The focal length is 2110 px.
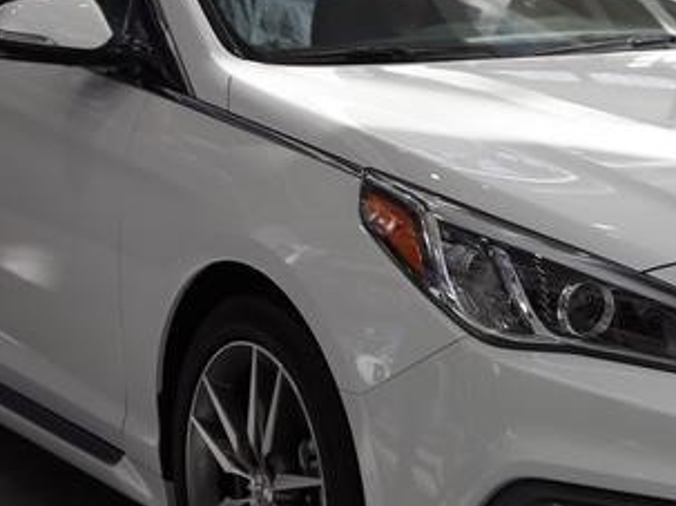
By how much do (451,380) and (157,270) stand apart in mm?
830

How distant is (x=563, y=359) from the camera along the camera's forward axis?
2.90m

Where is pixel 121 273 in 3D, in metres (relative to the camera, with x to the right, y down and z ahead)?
(-0.38, 0.04, 3.74)

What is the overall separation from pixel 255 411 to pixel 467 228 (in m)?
0.57

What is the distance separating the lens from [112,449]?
12.9 feet

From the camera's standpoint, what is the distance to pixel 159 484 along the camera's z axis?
378cm

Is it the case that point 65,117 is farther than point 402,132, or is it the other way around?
point 65,117

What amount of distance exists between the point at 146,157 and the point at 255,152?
12.6 inches

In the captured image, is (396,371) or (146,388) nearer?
(396,371)

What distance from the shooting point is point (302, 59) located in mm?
3700

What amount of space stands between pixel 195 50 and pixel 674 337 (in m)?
1.17

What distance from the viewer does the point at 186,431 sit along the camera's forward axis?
362 centimetres

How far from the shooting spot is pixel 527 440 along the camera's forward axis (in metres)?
2.89

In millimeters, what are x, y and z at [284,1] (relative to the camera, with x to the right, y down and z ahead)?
(-97, -460, 3861)

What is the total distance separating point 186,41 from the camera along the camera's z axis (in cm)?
373

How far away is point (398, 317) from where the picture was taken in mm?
3044

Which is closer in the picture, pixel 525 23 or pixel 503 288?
pixel 503 288

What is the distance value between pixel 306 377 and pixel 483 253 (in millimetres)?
372

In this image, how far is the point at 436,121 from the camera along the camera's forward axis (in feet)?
11.1

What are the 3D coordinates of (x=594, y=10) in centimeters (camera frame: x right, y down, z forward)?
(50, -48, 410)

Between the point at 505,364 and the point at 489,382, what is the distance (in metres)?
0.03
